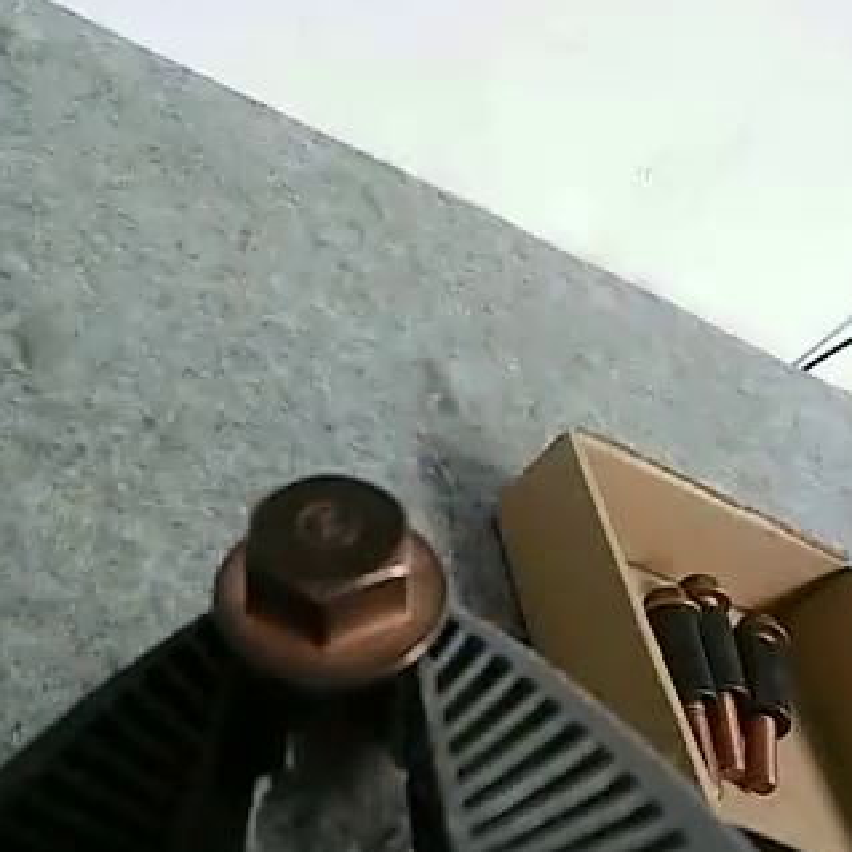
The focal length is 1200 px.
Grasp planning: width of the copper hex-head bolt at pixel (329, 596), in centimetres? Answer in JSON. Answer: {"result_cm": 2.1}
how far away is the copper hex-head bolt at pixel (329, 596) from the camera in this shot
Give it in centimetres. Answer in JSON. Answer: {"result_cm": 11.0}
